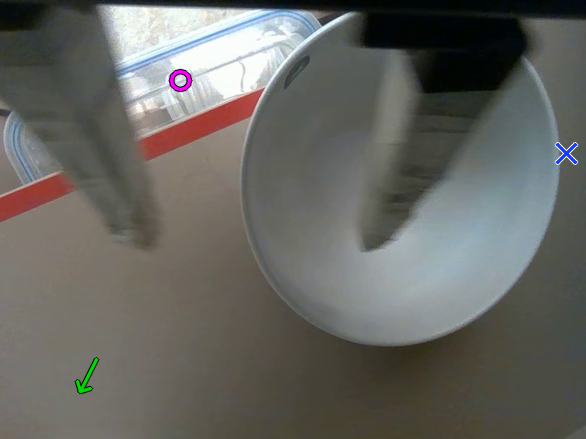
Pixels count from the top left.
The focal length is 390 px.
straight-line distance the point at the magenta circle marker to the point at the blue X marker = 305 mm
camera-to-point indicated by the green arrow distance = 185 mm
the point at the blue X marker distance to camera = 222 mm
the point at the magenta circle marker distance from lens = 357 mm
